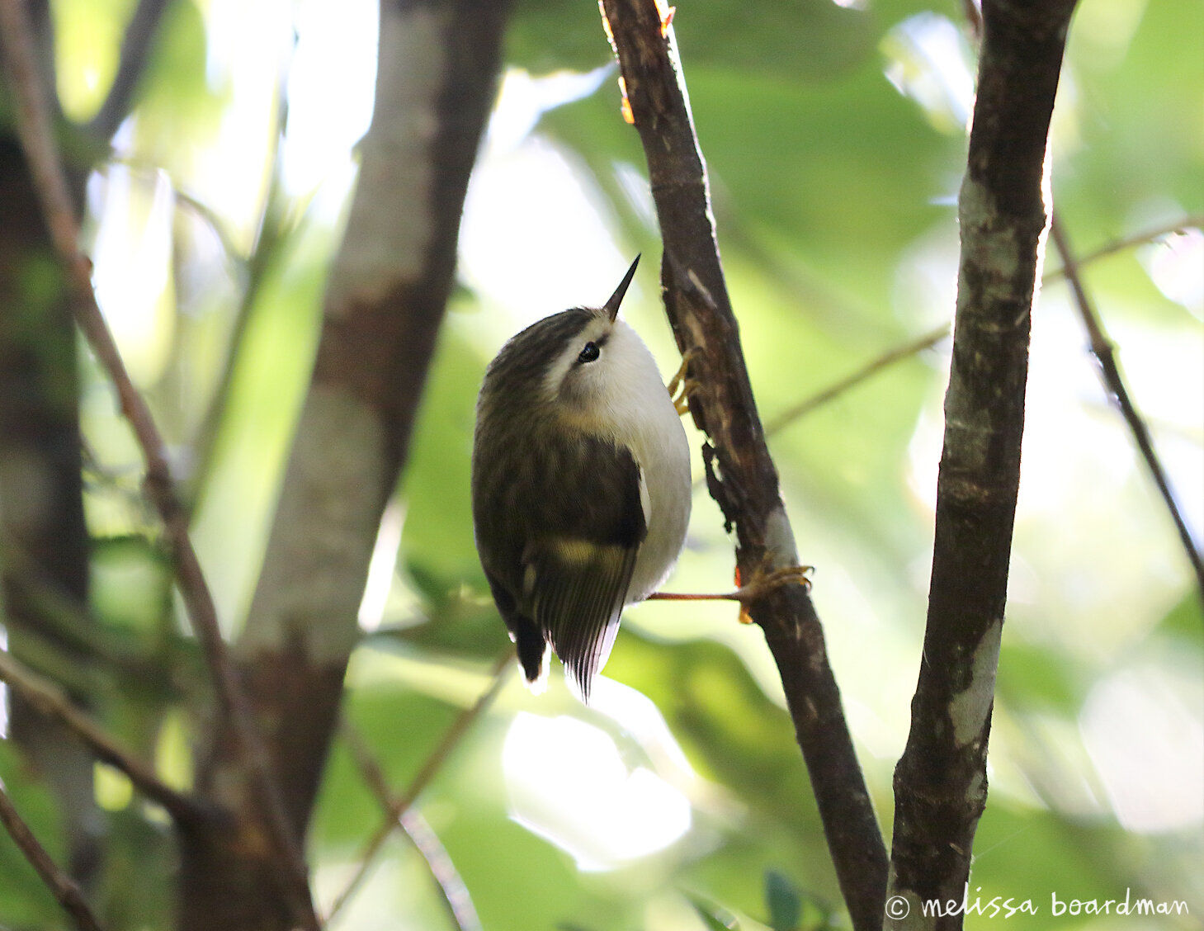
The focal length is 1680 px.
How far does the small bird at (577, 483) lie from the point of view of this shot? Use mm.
310 mm

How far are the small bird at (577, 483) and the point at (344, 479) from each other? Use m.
0.047 m

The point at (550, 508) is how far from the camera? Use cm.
31.1 cm

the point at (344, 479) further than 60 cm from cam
No

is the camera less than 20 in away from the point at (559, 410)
Yes

